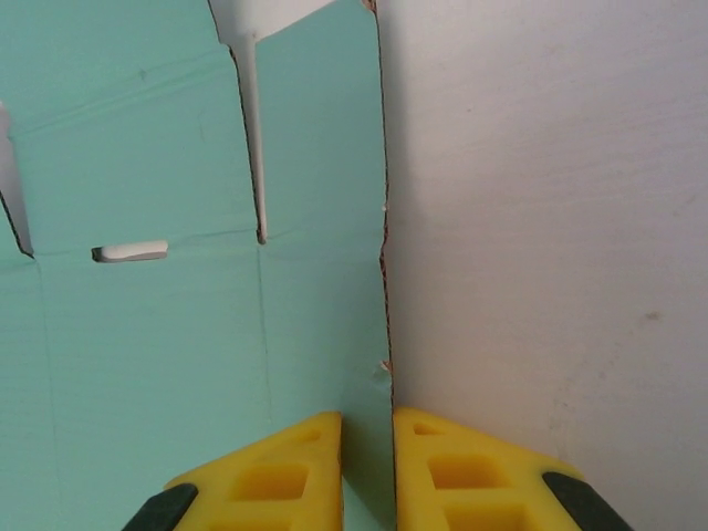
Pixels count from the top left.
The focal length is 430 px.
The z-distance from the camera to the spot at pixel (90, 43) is 123 mm.
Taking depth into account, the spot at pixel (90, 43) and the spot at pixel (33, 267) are 78 mm apart.
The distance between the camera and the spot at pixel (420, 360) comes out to 88 mm.
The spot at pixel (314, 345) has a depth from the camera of 96 mm.
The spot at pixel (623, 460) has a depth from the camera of 72 mm.
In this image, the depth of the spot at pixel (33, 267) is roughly 149 mm.
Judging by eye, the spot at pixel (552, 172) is 76 mm from the camera.
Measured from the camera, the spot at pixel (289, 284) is 99 mm away.
